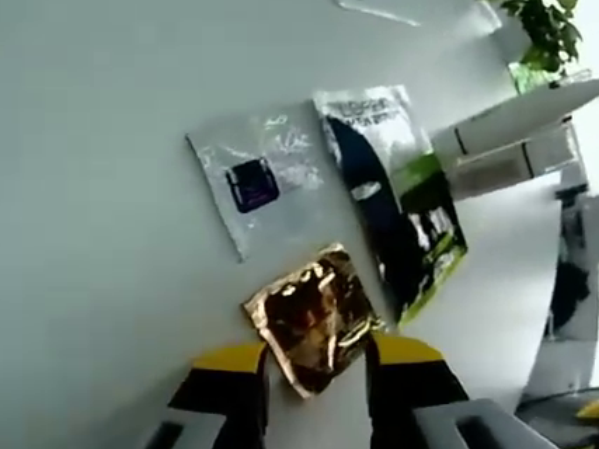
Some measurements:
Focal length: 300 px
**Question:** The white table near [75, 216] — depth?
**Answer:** Roughly 9.3cm.

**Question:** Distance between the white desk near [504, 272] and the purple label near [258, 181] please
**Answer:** roughly 32.6cm

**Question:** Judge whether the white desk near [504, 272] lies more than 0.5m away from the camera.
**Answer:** nope

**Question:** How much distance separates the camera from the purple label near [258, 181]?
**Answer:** Somewhere near 14.1cm.

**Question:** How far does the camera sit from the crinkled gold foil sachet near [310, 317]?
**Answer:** I'd say 14.0cm.

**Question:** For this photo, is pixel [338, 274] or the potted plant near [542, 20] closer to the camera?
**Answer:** Looks like pixel [338, 274].

